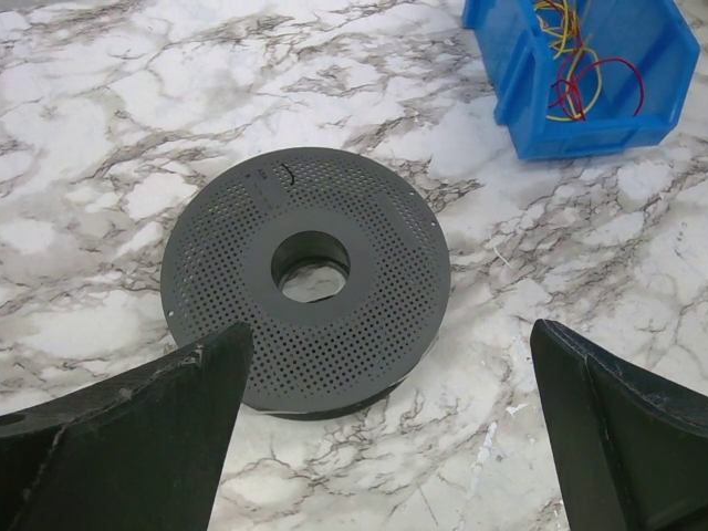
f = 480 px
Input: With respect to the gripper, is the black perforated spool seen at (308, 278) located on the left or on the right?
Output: Left.
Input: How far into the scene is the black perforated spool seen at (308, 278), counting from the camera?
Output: 15.8 inches.
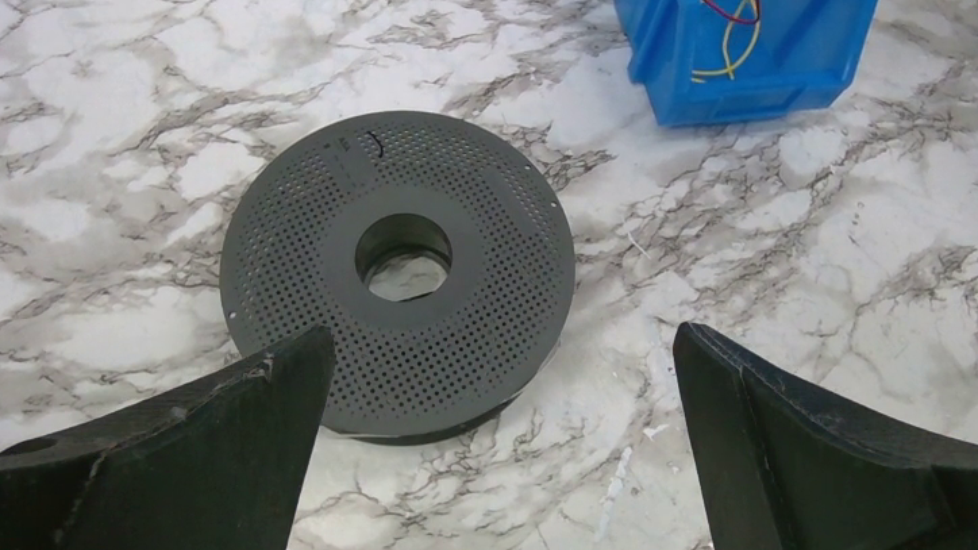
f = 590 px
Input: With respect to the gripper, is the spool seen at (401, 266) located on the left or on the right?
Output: Left.
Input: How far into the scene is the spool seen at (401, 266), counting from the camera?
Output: 15.8 inches.
